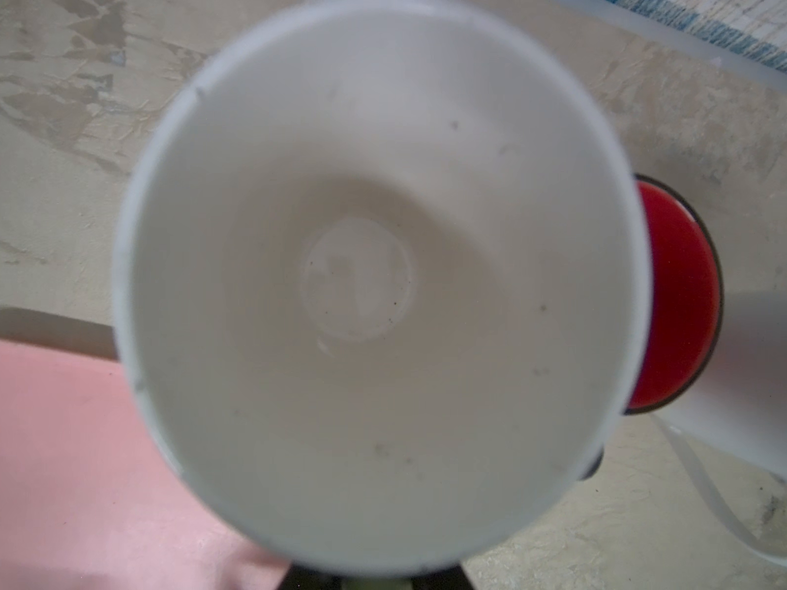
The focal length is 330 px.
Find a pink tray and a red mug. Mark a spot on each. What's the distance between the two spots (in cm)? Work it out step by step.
Pink tray: at (49, 502), depth ≈ 17.2 cm
Red mug: at (685, 263), depth ≈ 14.1 cm
Gap across the image ≈ 32.2 cm
Depth gap = 17.2 − 14.1 = 3.1 cm
Straight-line distance = √(gap across the image² + depth gap²) = √(32.2² + 3.1²) = 32.3 cm
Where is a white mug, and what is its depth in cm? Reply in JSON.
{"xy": [768, 402], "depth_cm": 13.2}
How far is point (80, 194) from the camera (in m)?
0.181
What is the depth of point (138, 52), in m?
0.188
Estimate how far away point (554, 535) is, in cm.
21.3
